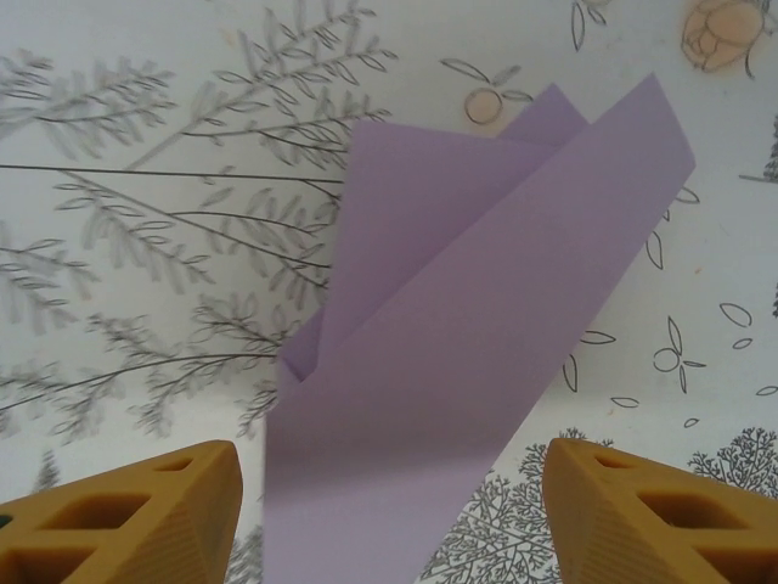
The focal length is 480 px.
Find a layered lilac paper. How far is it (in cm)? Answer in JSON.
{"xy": [481, 250], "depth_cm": 10.0}
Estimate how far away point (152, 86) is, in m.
0.110
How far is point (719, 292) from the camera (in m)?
0.121
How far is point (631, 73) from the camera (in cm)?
11.2
